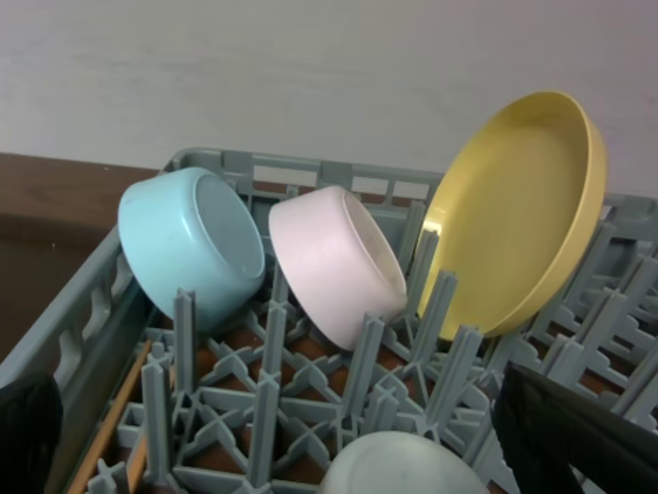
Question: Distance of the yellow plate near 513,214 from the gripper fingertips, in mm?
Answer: 310mm

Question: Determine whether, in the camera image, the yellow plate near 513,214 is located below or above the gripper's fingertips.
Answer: above

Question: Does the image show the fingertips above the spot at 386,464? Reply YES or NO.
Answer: YES

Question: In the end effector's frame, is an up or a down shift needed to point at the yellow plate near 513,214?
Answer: down

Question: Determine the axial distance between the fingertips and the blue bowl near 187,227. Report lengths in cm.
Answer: 18.0cm

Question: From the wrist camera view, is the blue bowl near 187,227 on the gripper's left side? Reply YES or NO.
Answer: YES

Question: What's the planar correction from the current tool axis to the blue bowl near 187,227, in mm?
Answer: 52mm left / 32mm down

